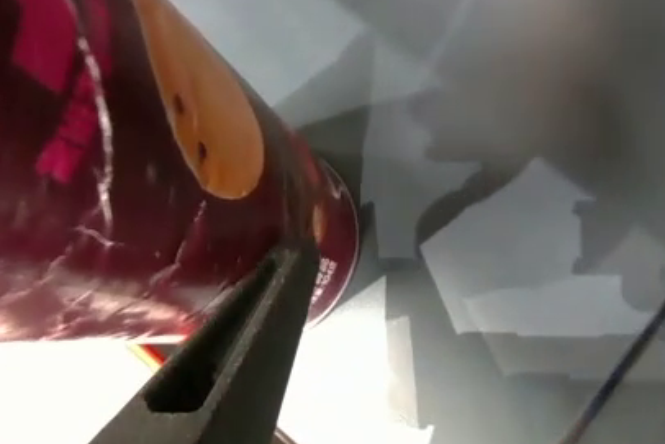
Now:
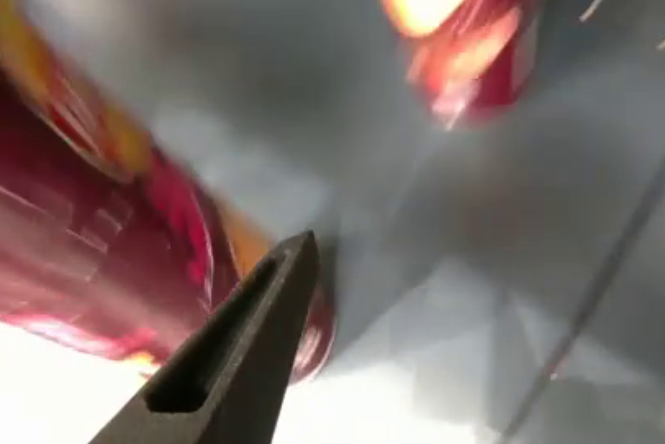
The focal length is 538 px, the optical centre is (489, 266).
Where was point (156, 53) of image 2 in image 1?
out of view
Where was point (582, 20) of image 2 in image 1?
out of view
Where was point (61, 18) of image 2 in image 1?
out of view
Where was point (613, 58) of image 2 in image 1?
out of view
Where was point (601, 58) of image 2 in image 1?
out of view
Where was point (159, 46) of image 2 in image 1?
out of view
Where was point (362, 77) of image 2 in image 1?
out of view
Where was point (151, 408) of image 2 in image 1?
on the gripper
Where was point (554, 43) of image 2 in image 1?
out of view
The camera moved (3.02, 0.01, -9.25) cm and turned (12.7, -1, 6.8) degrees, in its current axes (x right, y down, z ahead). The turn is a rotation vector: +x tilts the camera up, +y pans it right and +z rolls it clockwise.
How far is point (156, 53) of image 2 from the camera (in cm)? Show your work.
Same point in image 1: out of view, so can't triangulate
Estimated depth ≈ 36.2 cm
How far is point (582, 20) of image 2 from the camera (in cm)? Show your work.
Same point in image 1: out of view, so can't triangulate
Estimated depth ≈ 32.6 cm
